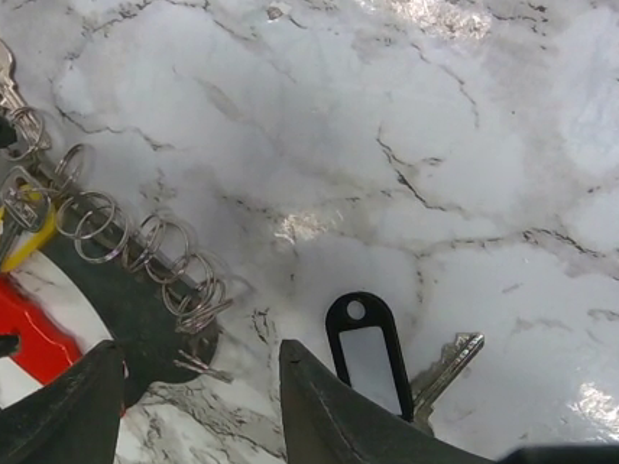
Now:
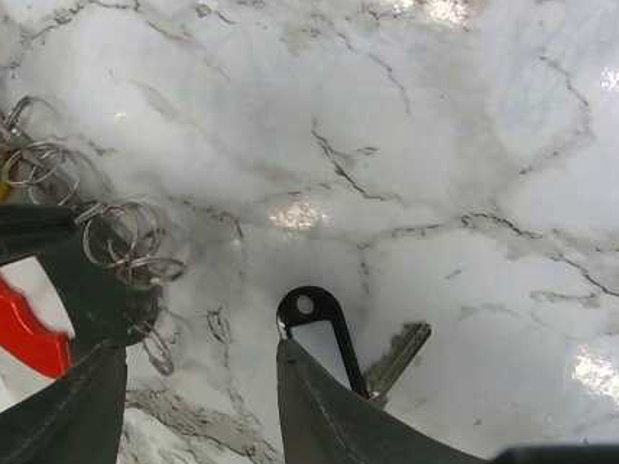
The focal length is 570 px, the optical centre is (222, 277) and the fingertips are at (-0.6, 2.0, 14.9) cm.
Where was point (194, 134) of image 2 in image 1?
[255, 134]
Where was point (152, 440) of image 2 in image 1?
[185, 437]
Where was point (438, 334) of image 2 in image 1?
[491, 346]
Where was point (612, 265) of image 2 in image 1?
out of view
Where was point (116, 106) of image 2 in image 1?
[176, 102]
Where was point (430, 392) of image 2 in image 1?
[477, 404]
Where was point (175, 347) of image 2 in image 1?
[217, 346]
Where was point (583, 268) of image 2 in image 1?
out of view
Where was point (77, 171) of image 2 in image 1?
[127, 170]
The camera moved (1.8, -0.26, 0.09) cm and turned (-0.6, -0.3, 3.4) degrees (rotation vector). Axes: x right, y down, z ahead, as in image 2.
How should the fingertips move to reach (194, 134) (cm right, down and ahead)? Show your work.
Match in image 1: (255, 134)
Lens distortion: small
With the camera's turn undone = (255, 134) rotated by (0.6, 0.3, -3.4) degrees = (249, 126)
Shift in x = 249 - 194 = 55 px
Pixels from centre = 249 - 222 = 27 px
Depth = (focal length × move right - pixels from centre × move ahead) / shift = (570 × 1.8 - 27 × 0.09) / 55 = (1026 - 2.43) / 55 = 1023.57 / 55 = 18.6 cm
Right of the camera = (x - centre x) × depth / focal length = (194 - 222) × 18.6 / 570 = -0.9 cm
Down from the camera = (y - centre y) × depth / focal length = (134 - 277) × 18.6 / 570 = -4.7 cm
Offset = (right, down, depth) - fingertips = (-0.9, -4.7, 18.6) - (-0.6, 2.0, 14.9) = (-0.3, -6.7, 3.7) cm
If I closed now, would that point be between the fingertips? no
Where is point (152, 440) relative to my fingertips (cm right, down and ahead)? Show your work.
Match in image 1: (185, 437)
Lens distortion: small
With the camera's turn undone = (185, 437) rotated by (0.6, 0.3, -3.4) degrees = (197, 432)
Shift in x = 197 - 152 = 45 px
Pixels from centre = 197 - 222 = -25 px
Depth = (focal length × move right - pixels from centre × move ahead) / shift = (570 × 1.8 - (-25) × 0.09) / 45 = (1026 - (-2.25)) / 45 = 1028.25 / 45 = 22.9 cm
Right of the camera = (x - centre x) × depth / focal length = (152 - 222) × 22.9 / 570 = -2.8 cm
Down from the camera = (y - centre y) × depth / focal length = (440 - 277) × 22.9 / 570 = 6.5 cm
Offset = (right, down, depth) - fingertips = (-2.8, 6.5, 22.9) - (-0.6, 2.0, 14.9) = (-2.2, 4.5, 8.0) cm
If I closed now, would that point be between the fingertips? no
